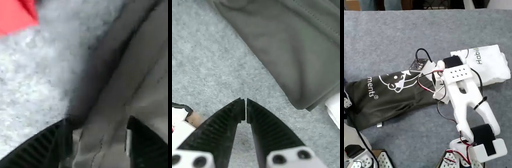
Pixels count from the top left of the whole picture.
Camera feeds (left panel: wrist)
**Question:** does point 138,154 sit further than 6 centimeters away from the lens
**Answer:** Yes

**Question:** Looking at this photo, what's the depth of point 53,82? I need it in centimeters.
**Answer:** Approx. 11.6 centimeters

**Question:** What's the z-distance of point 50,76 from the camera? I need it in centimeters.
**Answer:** Approx. 11.3 centimeters

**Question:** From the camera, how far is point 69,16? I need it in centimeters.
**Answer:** Approx. 9.1 centimeters

